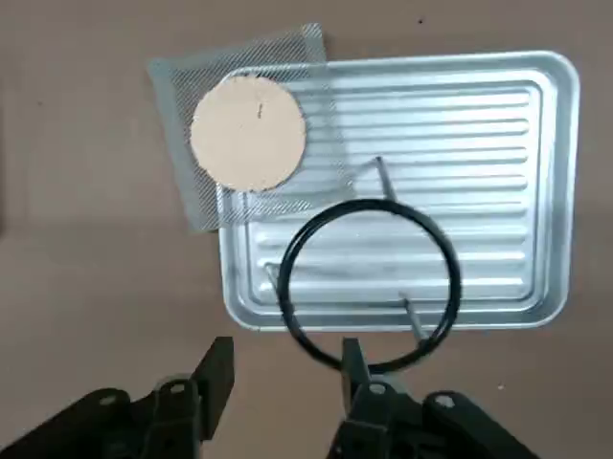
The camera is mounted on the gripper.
Q: Depth reading at the ridged silver tray @ (535, 191)?
A: 273 mm.
Q: Gripper vs the ridged silver tray @ (535, 191) in the camera picture: move up or move down to point straight at it?
A: Up.
Q: The gripper must shift which way to line up with the ridged silver tray @ (535, 191), left or right?
A: Right.
